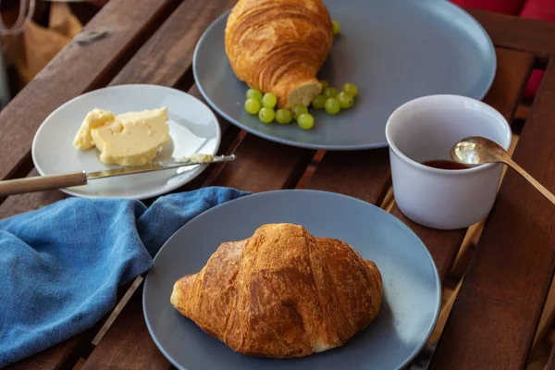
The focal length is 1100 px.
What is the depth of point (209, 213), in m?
0.787
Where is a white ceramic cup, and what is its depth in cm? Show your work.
Location: (436, 143)
Endpoints: (441, 95), (444, 228)
Size in the image = sqrt((444 - 441)^2 + (228 - 95)^2) = 133 px
True size: about 9.6 cm
Depth = focal length * true size / size in the image = 1100 * 9.6 / 133 = 79.4 cm
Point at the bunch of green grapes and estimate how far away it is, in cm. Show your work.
Location: (302, 110)
Endpoints: (248, 112), (357, 89)
Size in the image = sqrt((357 - 248)^2 + (112 - 89)^2) = 111 px
True size: about 9.1 cm
Depth = focal length * true size / size in the image = 1100 * 9.1 / 111 = 90.2 cm
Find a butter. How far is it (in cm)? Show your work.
Location: (125, 136)
Endpoints: (75, 138), (168, 133)
Size in the image = sqrt((168 - 75)^2 + (138 - 133)^2) = 93 px
True size: about 7.2 cm
Depth = focal length * true size / size in the image = 1100 * 7.2 / 93 = 85.2 cm
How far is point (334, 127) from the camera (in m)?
0.886
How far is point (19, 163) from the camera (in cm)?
86.6
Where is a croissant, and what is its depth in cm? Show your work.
Location: (281, 292)
Endpoints: (172, 296), (381, 289)
Size in the image = sqrt((381 - 172)^2 + (296 - 289)^2) = 209 px
True size: about 13.2 cm
Depth = focal length * true size / size in the image = 1100 * 13.2 / 209 = 69.5 cm
